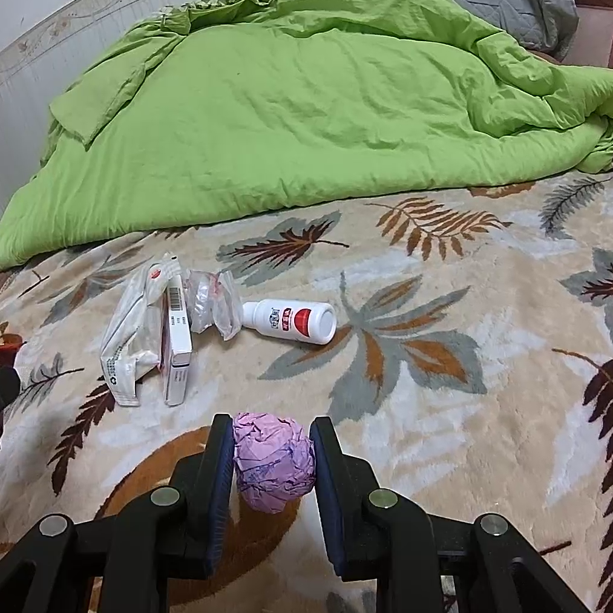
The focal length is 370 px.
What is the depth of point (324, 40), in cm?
51.3
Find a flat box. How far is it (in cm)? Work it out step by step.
Pixel: (178, 335)
Endpoints: (178, 273), (178, 404)
Size in pixels = 404 − 273 = 131 px
True size ≈ 9.7 cm
Distance = focal length × true size / size in pixels = 370 × 9.7 / 131 = 27.4 cm
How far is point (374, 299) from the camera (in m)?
0.297
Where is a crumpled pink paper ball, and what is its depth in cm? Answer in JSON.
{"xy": [273, 468], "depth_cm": 10.4}
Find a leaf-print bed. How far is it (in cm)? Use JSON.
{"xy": [547, 396], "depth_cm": 18.1}
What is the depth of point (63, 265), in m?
0.531
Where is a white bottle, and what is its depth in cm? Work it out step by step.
Pixel: (290, 320)
Endpoints: (243, 317), (336, 325)
Size in pixels = √((336 − 243)² + (325 − 317)²) = 93 px
True size ≈ 7.4 cm
Distance = focal length × true size / size in pixels = 370 × 7.4 / 93 = 29.4 cm
